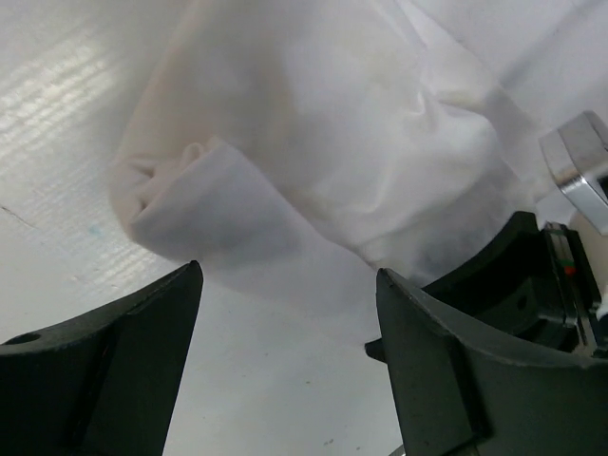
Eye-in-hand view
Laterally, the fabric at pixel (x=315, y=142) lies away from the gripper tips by 0.012 m right.
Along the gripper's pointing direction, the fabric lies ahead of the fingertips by 0.093 m.
